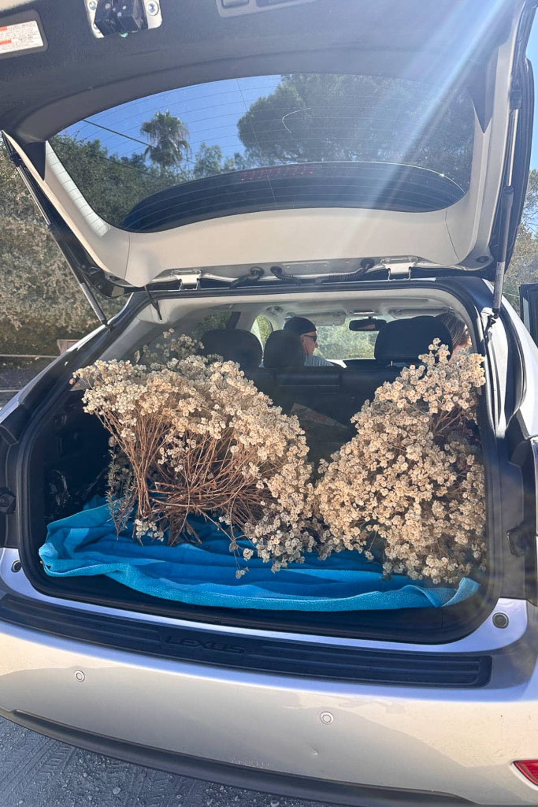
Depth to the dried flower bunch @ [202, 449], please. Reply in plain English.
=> Roughly 1.78 m.
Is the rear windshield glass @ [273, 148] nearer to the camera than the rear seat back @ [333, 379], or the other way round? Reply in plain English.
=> The rear windshield glass, it seems.
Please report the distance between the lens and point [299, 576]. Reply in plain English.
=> 1.70 m or so.
